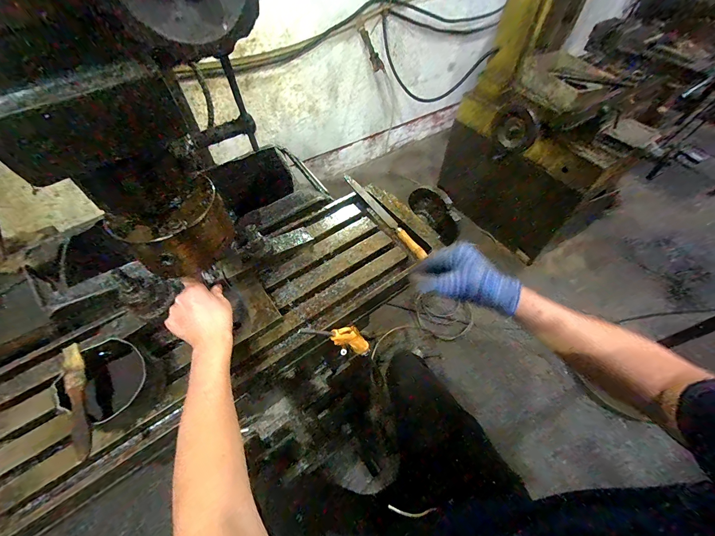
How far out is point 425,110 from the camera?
2159 mm

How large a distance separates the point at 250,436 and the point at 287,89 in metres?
1.538

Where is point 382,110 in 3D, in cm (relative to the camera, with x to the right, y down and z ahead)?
(16.2, -101.8, 195.1)

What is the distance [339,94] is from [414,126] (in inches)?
31.15

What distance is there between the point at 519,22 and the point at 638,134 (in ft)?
2.183

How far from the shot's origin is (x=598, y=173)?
1134 millimetres

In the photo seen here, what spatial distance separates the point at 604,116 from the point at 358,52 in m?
1.178

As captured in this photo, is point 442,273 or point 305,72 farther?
point 305,72

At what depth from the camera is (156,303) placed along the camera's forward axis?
43.7 centimetres

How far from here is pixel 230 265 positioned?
50.2 centimetres

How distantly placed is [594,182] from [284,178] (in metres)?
1.213

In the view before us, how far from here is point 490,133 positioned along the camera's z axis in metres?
1.137

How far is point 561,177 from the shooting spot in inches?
49.68

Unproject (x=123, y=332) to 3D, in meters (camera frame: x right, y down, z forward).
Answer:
(-0.356, 0.097, 0.458)

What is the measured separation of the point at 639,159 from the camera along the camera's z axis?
3.850 ft

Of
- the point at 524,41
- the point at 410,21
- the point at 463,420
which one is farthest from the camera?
the point at 410,21

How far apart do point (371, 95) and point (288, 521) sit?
1.951 m

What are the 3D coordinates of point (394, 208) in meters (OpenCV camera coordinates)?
(0.079, -0.128, 0.648)

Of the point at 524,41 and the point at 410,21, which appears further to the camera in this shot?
the point at 410,21

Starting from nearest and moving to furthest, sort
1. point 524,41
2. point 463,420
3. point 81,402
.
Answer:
point 81,402, point 463,420, point 524,41

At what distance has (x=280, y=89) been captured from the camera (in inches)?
58.53

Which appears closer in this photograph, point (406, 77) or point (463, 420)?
point (463, 420)

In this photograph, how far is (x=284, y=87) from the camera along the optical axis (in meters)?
1.487
